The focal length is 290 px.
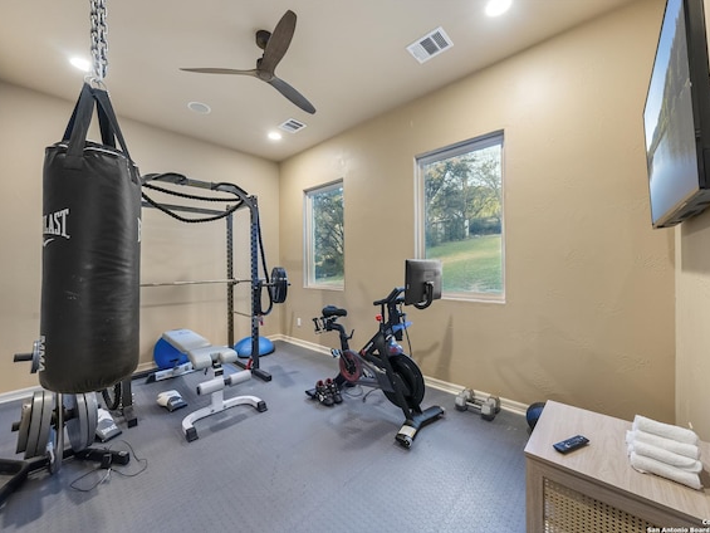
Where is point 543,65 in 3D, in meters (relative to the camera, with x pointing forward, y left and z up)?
(2.35, -1.51, 1.61)

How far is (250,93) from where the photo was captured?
301cm

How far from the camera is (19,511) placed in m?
1.51

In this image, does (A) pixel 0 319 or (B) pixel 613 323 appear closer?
(B) pixel 613 323

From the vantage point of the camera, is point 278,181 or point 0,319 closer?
point 0,319

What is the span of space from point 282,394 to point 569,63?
372cm

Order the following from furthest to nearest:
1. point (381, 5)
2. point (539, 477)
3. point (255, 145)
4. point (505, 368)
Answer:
point (255, 145), point (505, 368), point (381, 5), point (539, 477)

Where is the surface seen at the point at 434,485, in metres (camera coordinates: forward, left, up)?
(1.68, -0.45, -1.25)

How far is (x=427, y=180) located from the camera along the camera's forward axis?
126 inches

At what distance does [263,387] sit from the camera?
306 centimetres

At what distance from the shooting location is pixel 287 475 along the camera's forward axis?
177 cm

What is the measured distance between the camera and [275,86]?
229 centimetres

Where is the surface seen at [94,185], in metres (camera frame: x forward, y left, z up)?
(0.99, 0.88, 0.28)

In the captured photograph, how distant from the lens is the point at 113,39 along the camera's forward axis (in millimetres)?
2252

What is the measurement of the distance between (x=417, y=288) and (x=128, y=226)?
176 centimetres

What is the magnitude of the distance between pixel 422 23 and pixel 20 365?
4734 millimetres

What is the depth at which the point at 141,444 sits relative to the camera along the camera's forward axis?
2.09 metres

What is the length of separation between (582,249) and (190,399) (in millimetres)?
3623

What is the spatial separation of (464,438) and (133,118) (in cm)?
477

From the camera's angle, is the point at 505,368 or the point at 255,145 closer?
the point at 505,368

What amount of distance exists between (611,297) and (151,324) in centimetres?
461

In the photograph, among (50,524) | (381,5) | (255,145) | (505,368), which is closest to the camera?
(50,524)

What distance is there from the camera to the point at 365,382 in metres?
2.54
